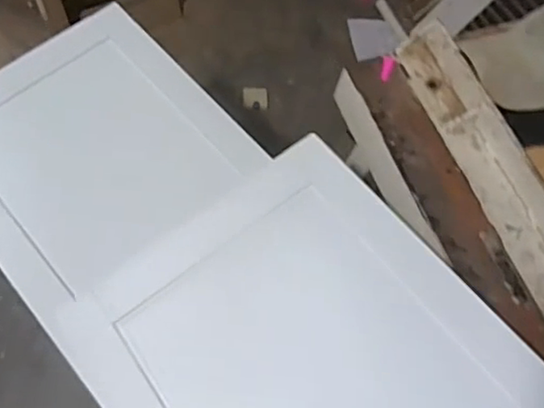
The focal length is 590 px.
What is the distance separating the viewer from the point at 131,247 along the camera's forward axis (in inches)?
31.09

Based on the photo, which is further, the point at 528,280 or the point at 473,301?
the point at 528,280

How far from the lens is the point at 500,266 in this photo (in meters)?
0.739

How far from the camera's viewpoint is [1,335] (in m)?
1.402

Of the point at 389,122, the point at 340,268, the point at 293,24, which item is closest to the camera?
the point at 340,268

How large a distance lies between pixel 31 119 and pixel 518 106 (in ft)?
2.362

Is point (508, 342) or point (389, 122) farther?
point (389, 122)

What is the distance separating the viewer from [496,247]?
745 millimetres

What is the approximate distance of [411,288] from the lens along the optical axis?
672 mm

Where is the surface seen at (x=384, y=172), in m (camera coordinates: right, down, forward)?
(0.151, -0.045, 0.805)

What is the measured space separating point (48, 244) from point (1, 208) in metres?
0.100

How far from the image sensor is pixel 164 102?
90.8 centimetres

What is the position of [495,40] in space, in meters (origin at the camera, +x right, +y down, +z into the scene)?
(0.311, -0.229, 0.816)

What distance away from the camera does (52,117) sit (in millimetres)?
895

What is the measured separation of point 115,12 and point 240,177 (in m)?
0.373

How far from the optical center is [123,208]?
33.30 inches

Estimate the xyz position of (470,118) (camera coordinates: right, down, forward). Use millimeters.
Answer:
(265, -117, 797)

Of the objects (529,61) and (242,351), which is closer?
(242,351)

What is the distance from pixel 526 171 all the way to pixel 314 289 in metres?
0.312

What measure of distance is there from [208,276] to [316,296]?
12.6cm

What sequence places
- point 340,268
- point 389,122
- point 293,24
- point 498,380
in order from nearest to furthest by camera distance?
point 498,380 < point 340,268 < point 389,122 < point 293,24

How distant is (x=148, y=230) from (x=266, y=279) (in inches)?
8.09

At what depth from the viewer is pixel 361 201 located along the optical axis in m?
0.730
